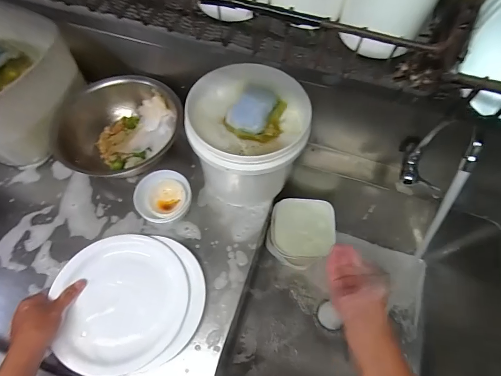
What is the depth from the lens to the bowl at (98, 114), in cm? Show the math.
Edges: (52, 123), (181, 123)
True size across the view ~ 29.0 cm
Size in pixels = 181 - 52 = 129 px
Focal length ~ 300 px
Distance from the camera = focal length * true size / size in pixels = 300 * 29.0 / 129 = 67.4 cm
